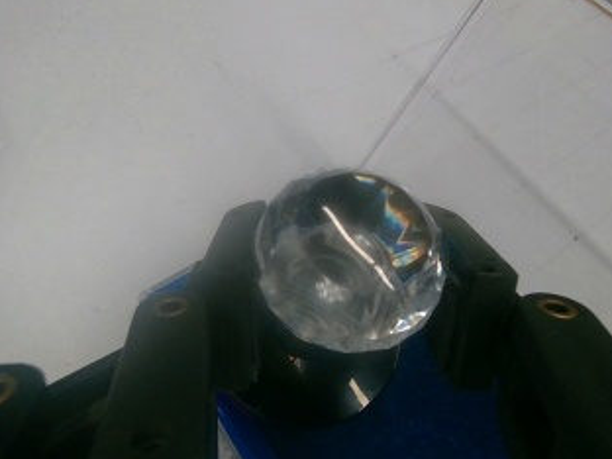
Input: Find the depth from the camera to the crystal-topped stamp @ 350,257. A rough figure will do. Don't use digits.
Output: eighty-six millimetres
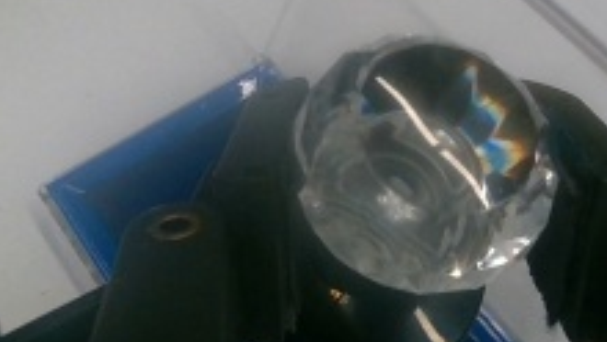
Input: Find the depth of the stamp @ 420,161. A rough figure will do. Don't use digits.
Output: eighty-seven millimetres
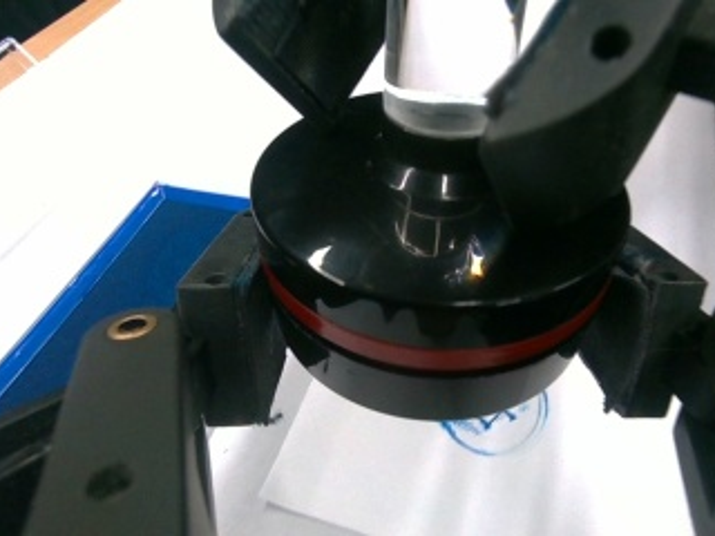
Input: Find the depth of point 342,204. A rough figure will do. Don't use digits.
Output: eighty-two millimetres
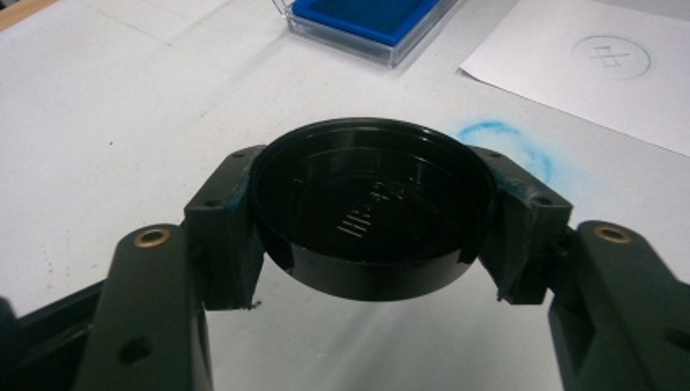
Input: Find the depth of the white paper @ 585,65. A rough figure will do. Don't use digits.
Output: one hundred ninety-nine millimetres
